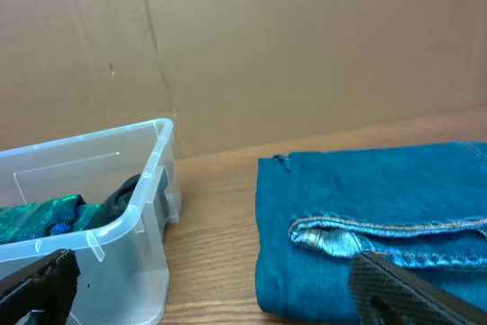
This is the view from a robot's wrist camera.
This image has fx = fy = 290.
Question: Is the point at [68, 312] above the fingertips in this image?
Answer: no

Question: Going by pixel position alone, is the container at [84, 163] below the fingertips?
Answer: no

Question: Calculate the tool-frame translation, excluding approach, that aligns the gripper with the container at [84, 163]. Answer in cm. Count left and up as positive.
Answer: [21.4, -13.1]

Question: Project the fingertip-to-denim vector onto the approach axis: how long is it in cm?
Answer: 19.1

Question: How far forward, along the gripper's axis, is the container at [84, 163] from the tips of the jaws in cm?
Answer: 36.0

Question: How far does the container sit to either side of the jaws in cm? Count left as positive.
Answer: 21.4

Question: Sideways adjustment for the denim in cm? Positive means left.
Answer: -20.2

